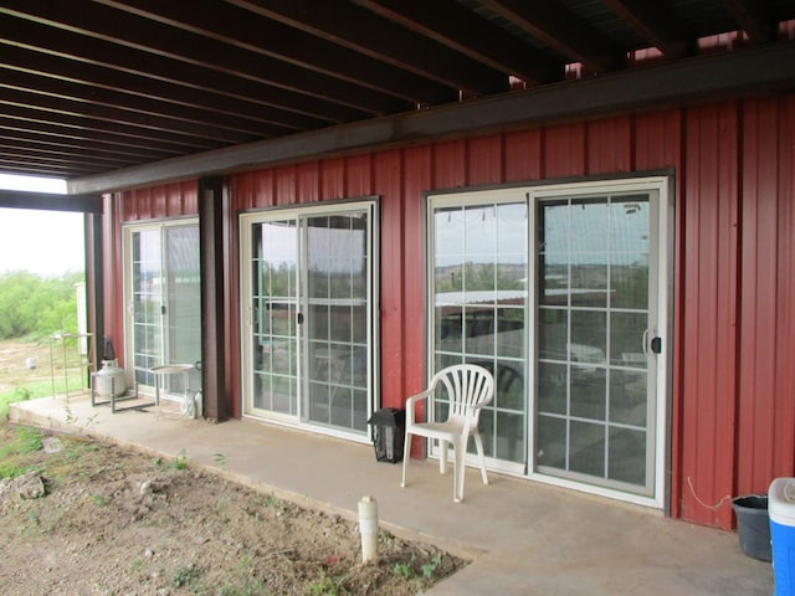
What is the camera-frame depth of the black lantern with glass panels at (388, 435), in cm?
422.3
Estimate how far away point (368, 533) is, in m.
2.828
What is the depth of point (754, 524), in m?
2.768
